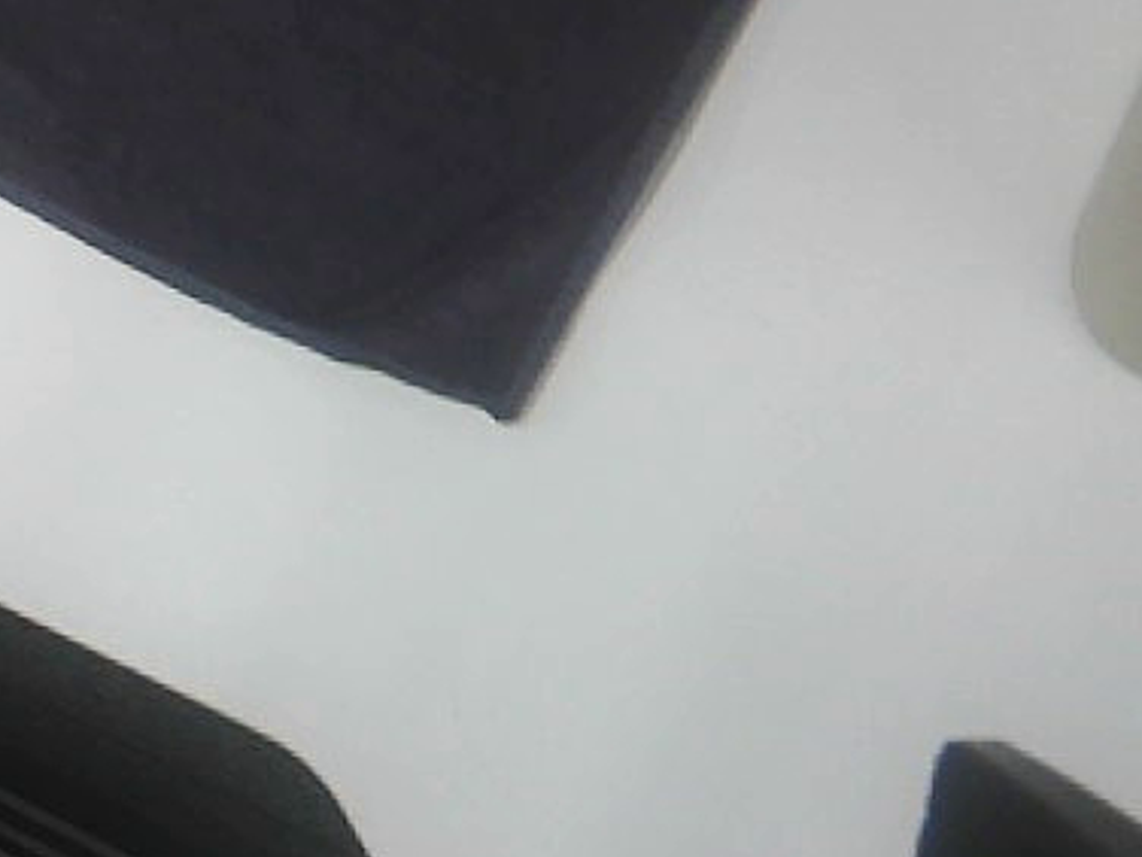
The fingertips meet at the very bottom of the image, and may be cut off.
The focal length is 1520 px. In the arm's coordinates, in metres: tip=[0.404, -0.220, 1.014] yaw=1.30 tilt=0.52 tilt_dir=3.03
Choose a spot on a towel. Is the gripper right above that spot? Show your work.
Towel: at (214, 22)
Going straight down, the gripper lands at: (432, 733)
Offset right in the picture ≈ -0.059 m
Offset up in the picture ≈ 0.190 m
Picture right, in the arm's axes = (cos(yaw), sin(yaw)) = (cos(1.30), sin(1.30)) = (0.267, 0.964)
Picture up, in the arm's axes = (-sin(yaw), cos(yaw)) = (-0.964, 0.267)
Move = offset right * picture right + offset up * picture up = -0.059 * (0.267, 0.964) + 0.190 * (-0.964, 0.267) = (-0.199, -0.006) m
Target = tip + move = (0.404, -0.220) + (-0.199, -0.006) = (0.205, -0.226) m
Distance to move = sqrt((-0.199)^2 + (-0.006)^2) = 0.199 m
Lined up (within 0.02 m)? 0.199 >= 0.02, so no
